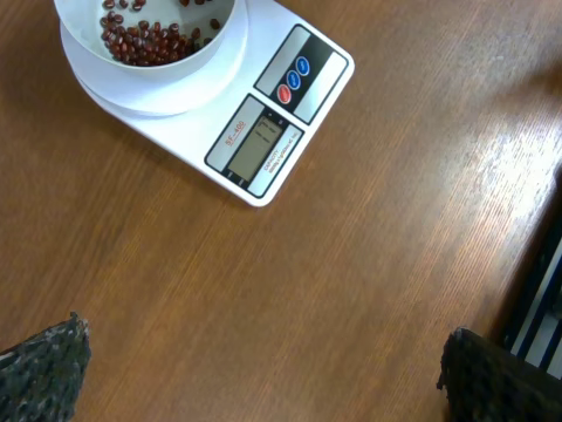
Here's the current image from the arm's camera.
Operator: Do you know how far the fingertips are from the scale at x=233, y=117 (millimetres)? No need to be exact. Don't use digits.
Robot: two hundred thirty-eight millimetres
